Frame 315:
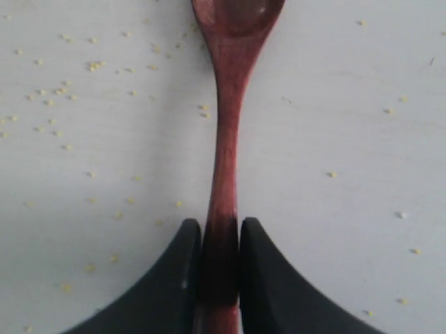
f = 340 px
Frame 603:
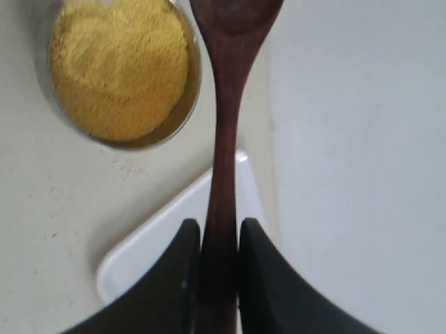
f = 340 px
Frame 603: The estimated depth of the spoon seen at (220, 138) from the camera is 10.9 centimeters.
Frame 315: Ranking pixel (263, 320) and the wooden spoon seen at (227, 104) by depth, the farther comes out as the wooden spoon seen at (227, 104).
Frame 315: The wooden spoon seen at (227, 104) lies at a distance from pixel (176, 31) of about 5.3 centimeters.
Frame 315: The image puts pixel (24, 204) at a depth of 13.1 centimeters.
